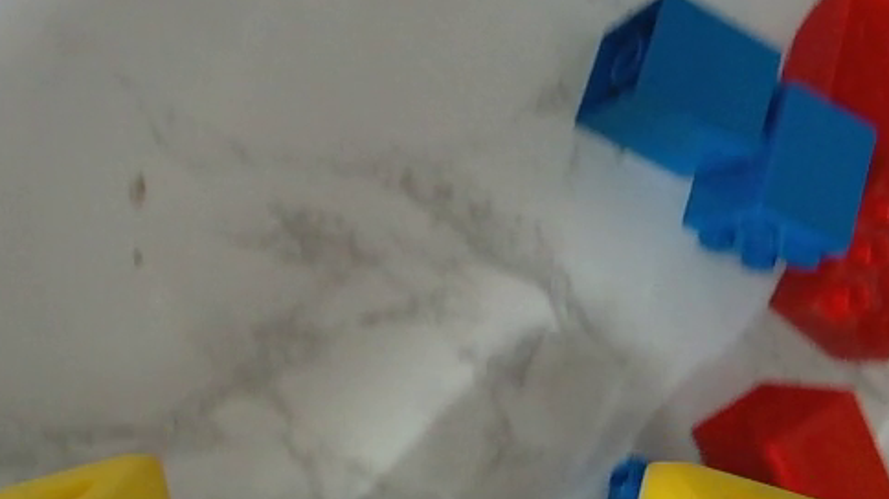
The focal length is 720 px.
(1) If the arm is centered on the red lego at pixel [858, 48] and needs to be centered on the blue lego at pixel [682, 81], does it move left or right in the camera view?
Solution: left
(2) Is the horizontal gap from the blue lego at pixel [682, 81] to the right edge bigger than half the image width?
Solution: no
